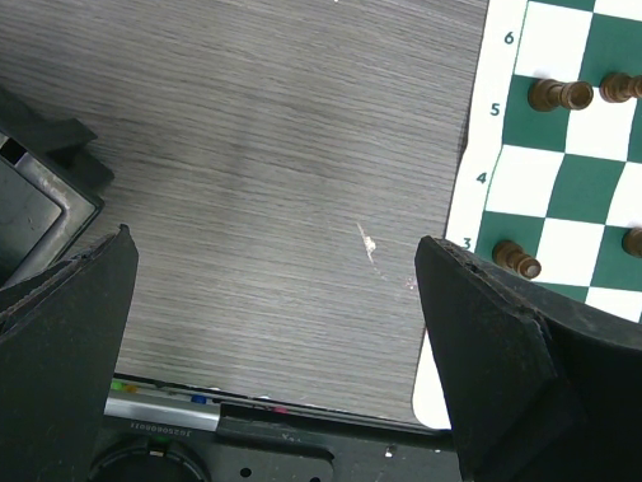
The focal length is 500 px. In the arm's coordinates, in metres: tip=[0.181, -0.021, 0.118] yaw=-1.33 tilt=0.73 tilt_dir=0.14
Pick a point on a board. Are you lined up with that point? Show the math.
Board: at (558, 183)
Spot straight below the gripper: (261, 190)
Gap right in the image ≈ 0.162 m
Gap up in the image ≈ 0.001 m
Image right, in the arm's axes = (cos(yaw), sin(yaw)) = (cos(-1.33), sin(-1.33)) = (0.238, -0.971)
Image up, in the arm's axes = (-sin(yaw), cos(yaw)) = (0.971, 0.238)
Move = gap right × image right + gap up × image up = 0.162 × (0.238, -0.971) + 0.001 × (0.971, 0.238) = (0.040, -0.157) m
Goal = tip + move = (0.181, -0.021) + (0.040, -0.157) = (0.221, -0.178) m
Distance to move = √(0.040² + (-0.157)²) = 0.162 m
Lined up (within 0.02 m)? 0.162 ≥ 0.02, so no
